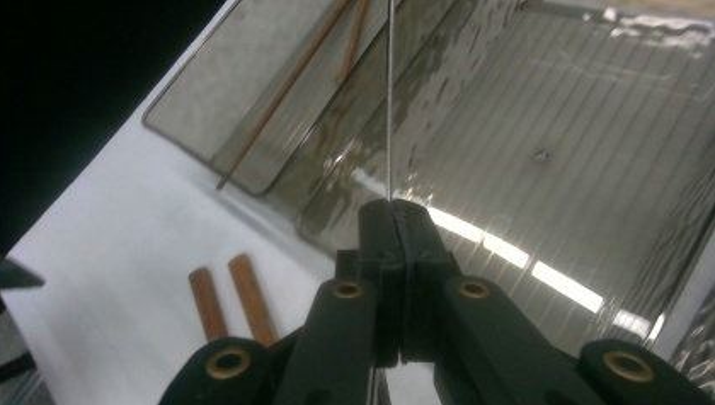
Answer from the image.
Guess how far the spot at (584, 164) is from the lens. I need it in cm.
23.0 cm

Is the distance from the camera to the spot at (337, 62) smaller than the distance from the camera to the spot at (445, 271)?
No

The spot at (421, 145) closer than the spot at (348, 310)?
No

